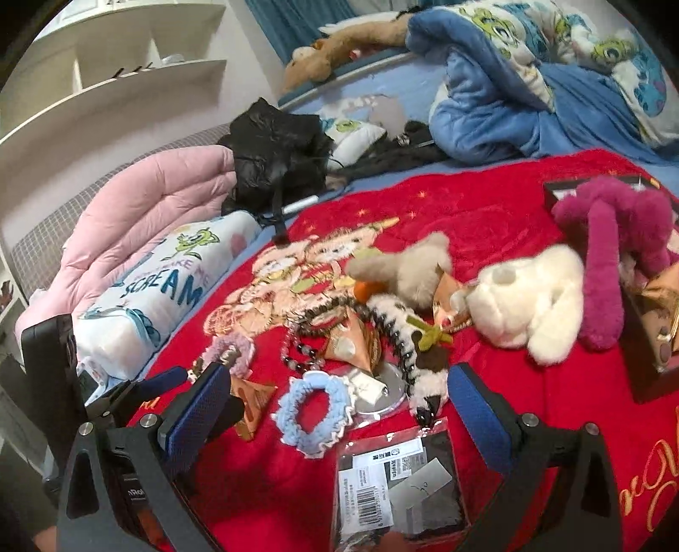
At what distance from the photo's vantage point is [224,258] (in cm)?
61.1

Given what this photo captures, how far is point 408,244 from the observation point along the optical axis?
36.2cm

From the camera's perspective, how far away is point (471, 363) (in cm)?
16.6

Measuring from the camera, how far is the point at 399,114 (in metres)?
0.991

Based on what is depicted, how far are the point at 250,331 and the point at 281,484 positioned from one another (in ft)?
0.670

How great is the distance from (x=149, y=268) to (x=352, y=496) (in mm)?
701

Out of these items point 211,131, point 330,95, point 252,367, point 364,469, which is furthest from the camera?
point 211,131

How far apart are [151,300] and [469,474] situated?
1.759 ft

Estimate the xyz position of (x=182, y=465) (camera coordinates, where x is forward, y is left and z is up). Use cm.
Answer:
(5.8, 5.0, -5.7)

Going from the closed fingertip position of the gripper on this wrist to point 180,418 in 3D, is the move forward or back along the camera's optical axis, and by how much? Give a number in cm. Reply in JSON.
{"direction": "back", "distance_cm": 6.3}

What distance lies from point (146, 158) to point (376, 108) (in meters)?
1.036

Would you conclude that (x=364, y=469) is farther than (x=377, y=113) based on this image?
No

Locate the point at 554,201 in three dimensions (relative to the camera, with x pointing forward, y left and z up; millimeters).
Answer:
(233, -276, 111)

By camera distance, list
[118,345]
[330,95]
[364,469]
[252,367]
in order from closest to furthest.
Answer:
[364,469] → [252,367] → [118,345] → [330,95]

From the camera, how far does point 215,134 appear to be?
3.971ft

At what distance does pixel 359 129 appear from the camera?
1.017m

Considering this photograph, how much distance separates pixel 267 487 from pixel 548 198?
0.441 m

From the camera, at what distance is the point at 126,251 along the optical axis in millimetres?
682

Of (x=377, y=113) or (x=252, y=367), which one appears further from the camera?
(x=377, y=113)

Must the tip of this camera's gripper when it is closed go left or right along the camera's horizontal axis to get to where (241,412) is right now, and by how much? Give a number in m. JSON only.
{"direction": "left", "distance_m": 0.063}

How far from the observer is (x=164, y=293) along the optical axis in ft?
1.433

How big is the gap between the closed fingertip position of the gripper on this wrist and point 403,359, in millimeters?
68

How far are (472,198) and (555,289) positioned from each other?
323mm

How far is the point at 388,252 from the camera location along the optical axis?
0.362 meters

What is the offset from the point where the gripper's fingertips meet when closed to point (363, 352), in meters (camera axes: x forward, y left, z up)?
(0.065, -0.019, -0.013)

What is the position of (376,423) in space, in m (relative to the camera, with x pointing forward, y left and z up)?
(0.159, -0.026, -0.093)

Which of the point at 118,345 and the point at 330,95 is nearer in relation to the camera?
the point at 118,345
